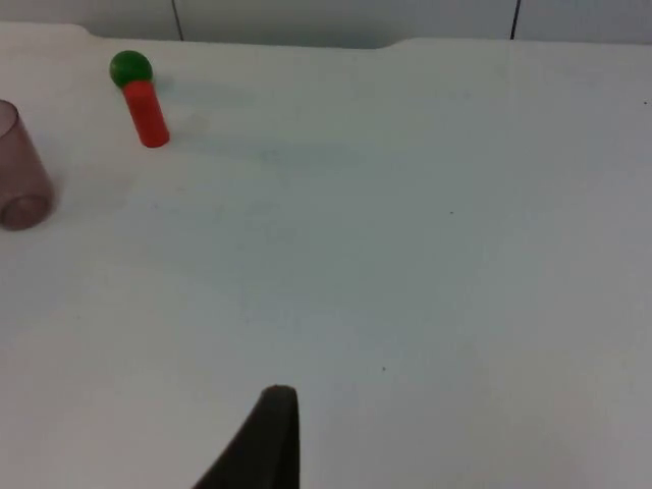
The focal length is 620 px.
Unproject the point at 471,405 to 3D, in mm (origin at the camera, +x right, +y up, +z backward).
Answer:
(99, -98, -423)

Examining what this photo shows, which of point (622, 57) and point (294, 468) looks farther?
point (622, 57)

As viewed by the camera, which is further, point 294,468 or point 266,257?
point 266,257

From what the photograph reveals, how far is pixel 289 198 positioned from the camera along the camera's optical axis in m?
0.568

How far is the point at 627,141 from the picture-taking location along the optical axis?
23.36 inches

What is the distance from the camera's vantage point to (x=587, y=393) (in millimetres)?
424

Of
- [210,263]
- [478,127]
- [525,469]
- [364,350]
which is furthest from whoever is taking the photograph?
[478,127]

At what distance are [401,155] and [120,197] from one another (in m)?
0.269

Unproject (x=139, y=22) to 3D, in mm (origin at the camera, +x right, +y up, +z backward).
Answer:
(-237, 305, -798)

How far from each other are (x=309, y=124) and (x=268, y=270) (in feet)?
0.649

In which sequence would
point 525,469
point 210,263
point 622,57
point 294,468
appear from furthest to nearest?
1. point 622,57
2. point 210,263
3. point 525,469
4. point 294,468

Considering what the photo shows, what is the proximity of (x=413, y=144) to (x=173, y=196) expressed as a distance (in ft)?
0.772

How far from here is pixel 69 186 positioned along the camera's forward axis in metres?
0.597

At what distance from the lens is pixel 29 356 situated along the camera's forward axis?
472mm

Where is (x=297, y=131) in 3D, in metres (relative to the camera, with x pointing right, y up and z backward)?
(-0.027, 0.133, -0.633)

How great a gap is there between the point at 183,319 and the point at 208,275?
4.6 centimetres

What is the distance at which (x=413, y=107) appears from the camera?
2.124ft

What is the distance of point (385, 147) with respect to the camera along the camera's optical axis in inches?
23.93

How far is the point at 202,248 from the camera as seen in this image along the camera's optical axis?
21.04 inches

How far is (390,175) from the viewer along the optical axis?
58.1 centimetres

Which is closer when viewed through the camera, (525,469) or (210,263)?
(525,469)

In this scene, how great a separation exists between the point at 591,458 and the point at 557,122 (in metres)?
0.348

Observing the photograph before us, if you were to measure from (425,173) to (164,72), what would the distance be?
0.340 metres
